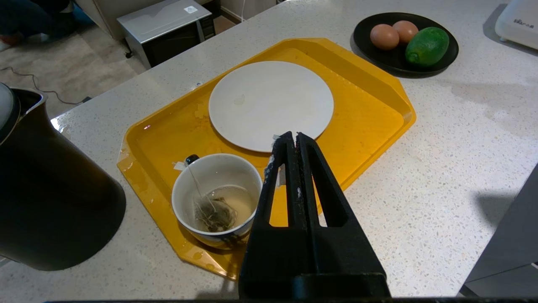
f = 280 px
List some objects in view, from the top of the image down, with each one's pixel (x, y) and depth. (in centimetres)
- brown egg: [406, 30]; 53.1 cm
- silver microwave: [156, 33]; 160.2 cm
- brown egg: [383, 36]; 52.7 cm
- green avocado: [430, 44]; 47.9 cm
- black plate: [394, 62]; 52.5 cm
- white plate: [254, 103]; 46.8 cm
- yellow tray: [372, 109]; 47.2 cm
- white mug: [211, 172]; 31.3 cm
- black kettle: [59, 208]; 27.9 cm
- tea bag: [213, 215]; 32.4 cm

